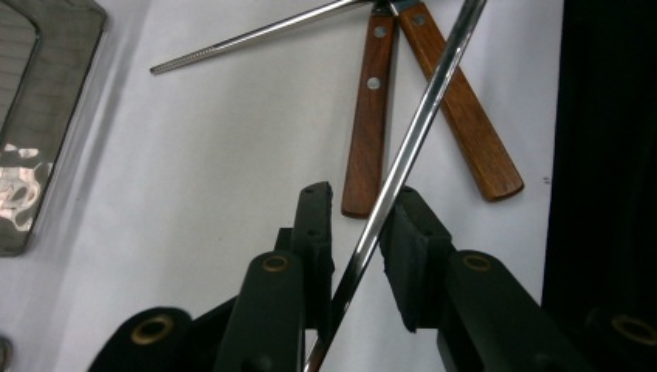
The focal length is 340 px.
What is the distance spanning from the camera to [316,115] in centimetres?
16.7

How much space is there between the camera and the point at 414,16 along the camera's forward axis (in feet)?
0.51

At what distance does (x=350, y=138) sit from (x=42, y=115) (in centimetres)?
16.0

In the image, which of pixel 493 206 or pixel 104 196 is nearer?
pixel 493 206

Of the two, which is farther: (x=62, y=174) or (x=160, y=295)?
(x=62, y=174)

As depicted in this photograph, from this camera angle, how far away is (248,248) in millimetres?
160

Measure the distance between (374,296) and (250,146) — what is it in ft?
0.31

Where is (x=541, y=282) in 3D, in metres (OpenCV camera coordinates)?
(0.087, 0.039, 0.136)

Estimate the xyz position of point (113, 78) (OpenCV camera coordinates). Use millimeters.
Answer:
(-123, -62, 192)

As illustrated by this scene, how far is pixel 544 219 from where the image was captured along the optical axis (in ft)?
0.46

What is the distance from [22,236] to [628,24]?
31.4cm

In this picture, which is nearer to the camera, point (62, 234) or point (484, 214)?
point (484, 214)

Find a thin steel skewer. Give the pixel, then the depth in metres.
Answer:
[247, 36], 0.181 metres

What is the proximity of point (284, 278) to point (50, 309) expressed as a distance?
175mm

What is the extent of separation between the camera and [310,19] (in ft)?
0.58

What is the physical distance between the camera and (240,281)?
0.517 ft

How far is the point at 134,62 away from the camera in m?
0.19

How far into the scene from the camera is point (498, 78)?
155 millimetres

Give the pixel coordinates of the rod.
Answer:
(419, 132)
